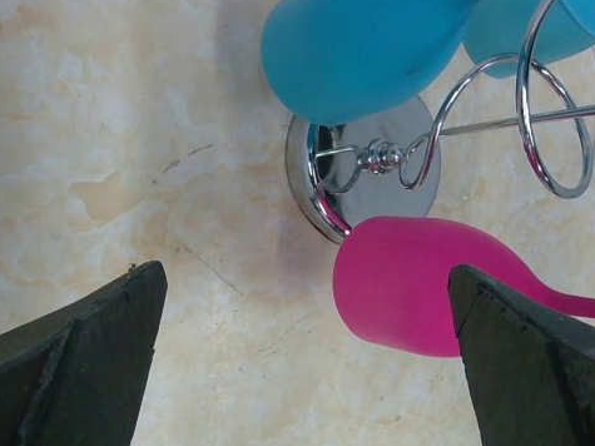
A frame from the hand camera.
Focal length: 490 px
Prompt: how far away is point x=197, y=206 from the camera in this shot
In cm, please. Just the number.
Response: 32.9

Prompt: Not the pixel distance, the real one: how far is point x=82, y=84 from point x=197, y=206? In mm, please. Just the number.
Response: 102

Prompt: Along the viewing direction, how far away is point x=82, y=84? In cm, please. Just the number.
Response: 29.1

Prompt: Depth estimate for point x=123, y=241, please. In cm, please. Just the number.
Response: 30.5

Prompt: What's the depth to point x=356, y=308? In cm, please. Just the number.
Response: 28.7

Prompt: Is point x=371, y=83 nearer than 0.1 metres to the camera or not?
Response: no

